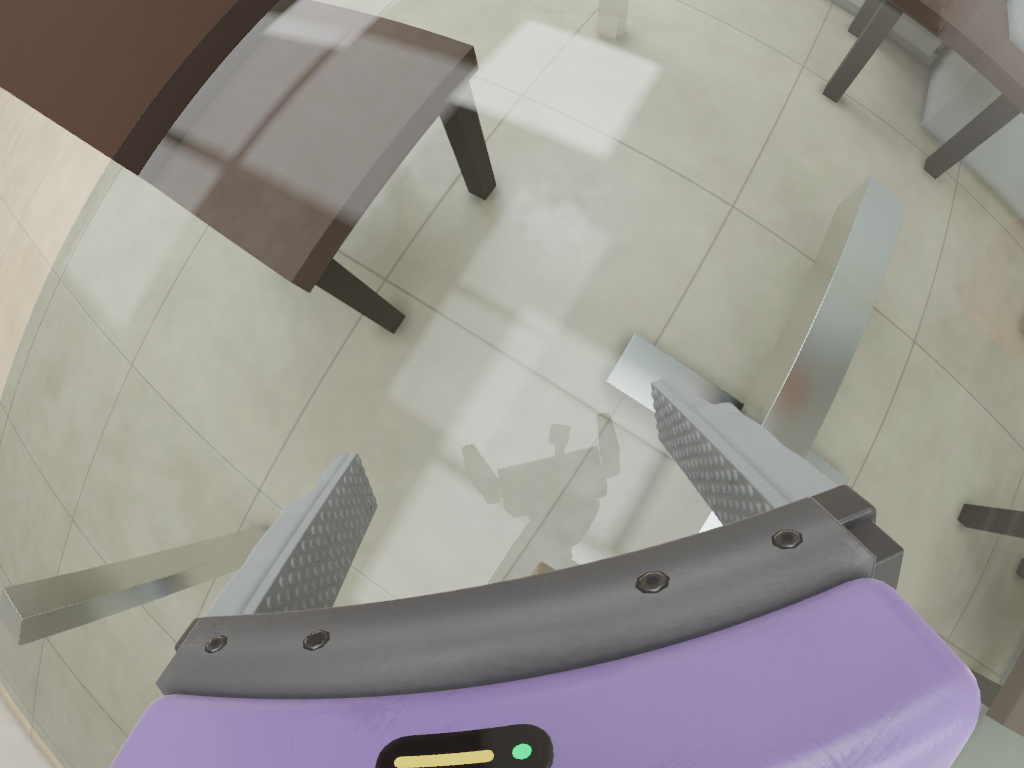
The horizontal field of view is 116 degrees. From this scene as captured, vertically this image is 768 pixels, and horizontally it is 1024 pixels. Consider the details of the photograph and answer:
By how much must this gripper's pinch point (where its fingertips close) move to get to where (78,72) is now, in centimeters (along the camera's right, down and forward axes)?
(-63.0, -47.7, 25.7)

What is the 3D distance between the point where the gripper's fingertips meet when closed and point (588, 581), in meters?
0.117

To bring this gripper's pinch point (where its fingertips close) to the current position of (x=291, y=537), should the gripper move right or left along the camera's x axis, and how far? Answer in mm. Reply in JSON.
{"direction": "left", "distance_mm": 59}

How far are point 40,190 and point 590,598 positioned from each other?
8.300 feet

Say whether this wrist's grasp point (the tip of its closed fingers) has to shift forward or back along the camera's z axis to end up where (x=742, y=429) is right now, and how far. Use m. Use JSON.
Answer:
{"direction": "back", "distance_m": 0.063}

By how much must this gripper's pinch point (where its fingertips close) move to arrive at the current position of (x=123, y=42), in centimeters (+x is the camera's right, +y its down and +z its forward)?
(-58.5, -53.9, 29.3)

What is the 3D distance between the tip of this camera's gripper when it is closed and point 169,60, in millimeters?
880

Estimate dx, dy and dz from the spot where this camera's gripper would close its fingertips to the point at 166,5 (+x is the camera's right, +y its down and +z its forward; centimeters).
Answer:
(-53.6, -61.2, 31.3)

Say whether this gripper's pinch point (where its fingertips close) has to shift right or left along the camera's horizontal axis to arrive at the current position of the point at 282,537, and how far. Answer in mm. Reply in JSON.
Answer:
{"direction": "left", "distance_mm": 62}

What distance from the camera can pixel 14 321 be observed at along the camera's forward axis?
51.10 inches

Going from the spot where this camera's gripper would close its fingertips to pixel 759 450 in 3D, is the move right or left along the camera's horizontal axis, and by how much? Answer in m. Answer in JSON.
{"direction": "right", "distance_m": 0.060}

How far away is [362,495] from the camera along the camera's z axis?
0.177 meters

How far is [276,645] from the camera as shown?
66 millimetres

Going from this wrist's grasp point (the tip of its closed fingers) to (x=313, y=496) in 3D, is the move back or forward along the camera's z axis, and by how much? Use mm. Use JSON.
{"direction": "back", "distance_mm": 36}

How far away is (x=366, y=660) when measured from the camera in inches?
2.38

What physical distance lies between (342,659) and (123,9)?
888 mm

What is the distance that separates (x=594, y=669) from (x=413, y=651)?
2.5 cm

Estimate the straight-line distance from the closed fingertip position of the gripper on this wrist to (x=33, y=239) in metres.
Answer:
2.325

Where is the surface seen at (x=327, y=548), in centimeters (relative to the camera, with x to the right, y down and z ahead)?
(-5.5, 4.9, 13.8)

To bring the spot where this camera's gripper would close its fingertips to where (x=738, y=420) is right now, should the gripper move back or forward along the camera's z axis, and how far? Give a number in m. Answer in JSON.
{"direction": "back", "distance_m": 0.057}
